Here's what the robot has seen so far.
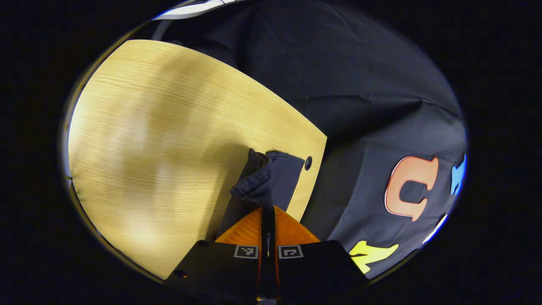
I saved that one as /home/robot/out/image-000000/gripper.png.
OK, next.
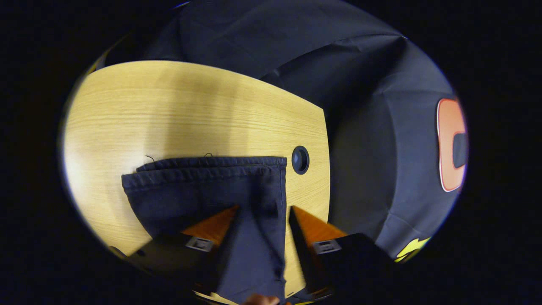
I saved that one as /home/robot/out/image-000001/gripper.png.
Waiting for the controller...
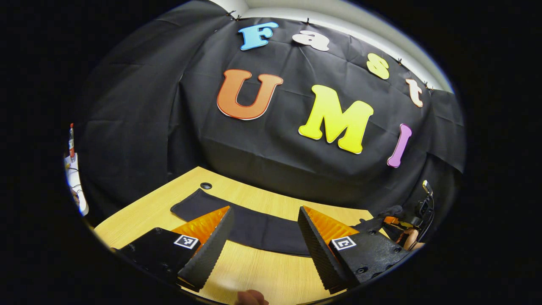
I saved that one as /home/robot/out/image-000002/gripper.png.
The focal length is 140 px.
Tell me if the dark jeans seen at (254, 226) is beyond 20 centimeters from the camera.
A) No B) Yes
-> B) Yes
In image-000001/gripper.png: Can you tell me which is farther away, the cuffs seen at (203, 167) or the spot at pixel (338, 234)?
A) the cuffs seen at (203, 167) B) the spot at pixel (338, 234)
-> A) the cuffs seen at (203, 167)
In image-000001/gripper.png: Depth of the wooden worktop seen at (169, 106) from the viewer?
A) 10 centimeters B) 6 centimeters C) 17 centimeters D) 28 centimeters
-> A) 10 centimeters
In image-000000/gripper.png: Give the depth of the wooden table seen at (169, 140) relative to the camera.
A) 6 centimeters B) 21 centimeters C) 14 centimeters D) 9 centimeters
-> C) 14 centimeters
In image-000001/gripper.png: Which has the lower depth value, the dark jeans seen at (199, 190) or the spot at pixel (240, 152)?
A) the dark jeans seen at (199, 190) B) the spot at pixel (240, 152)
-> A) the dark jeans seen at (199, 190)
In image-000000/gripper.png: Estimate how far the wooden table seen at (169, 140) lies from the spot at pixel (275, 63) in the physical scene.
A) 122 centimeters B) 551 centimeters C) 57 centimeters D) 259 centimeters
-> C) 57 centimeters
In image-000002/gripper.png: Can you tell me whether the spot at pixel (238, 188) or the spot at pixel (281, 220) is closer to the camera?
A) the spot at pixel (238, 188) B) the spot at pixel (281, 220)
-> B) the spot at pixel (281, 220)
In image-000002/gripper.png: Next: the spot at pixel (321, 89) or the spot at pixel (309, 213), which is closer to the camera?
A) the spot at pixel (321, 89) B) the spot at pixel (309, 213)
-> B) the spot at pixel (309, 213)
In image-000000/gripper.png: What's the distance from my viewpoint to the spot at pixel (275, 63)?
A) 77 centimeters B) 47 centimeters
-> B) 47 centimeters
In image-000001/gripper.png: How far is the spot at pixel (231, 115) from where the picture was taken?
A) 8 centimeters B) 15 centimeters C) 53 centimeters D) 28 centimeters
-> B) 15 centimeters
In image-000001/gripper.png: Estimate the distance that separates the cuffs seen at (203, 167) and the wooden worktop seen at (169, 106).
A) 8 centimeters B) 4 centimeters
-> A) 8 centimeters
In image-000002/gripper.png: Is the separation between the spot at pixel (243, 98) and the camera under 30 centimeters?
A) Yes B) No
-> B) No
